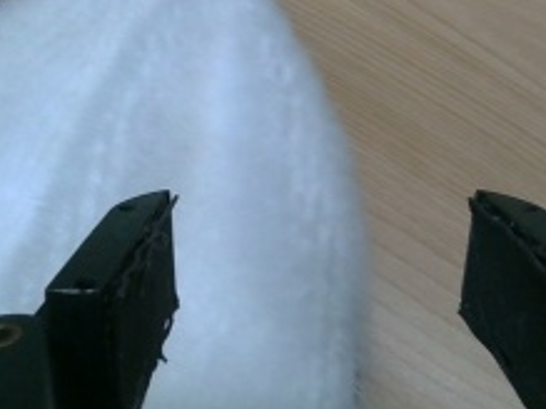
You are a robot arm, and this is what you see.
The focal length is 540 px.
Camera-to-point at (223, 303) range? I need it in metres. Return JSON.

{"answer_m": 0.149}

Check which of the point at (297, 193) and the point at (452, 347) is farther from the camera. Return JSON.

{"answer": "point at (452, 347)"}

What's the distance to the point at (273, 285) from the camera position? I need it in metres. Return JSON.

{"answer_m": 0.147}

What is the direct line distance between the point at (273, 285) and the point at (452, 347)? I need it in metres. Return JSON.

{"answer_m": 0.067}

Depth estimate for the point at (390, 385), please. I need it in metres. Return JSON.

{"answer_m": 0.168}

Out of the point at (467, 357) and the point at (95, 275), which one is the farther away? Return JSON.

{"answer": "point at (467, 357)"}

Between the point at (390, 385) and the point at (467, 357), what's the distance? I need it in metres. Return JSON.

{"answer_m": 0.027}

